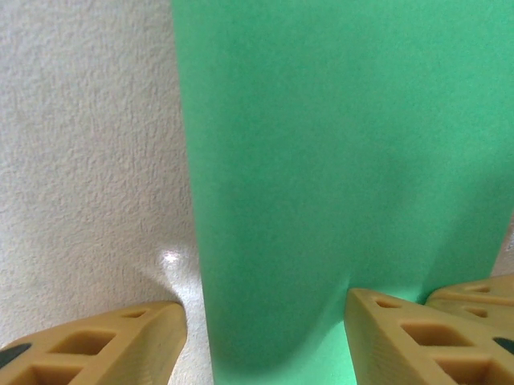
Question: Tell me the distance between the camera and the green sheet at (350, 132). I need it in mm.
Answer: 62 mm

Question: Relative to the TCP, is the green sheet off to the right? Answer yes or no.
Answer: yes

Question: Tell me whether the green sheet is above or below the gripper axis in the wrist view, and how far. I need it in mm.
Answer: 55 mm up

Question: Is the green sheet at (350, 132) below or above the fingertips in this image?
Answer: above

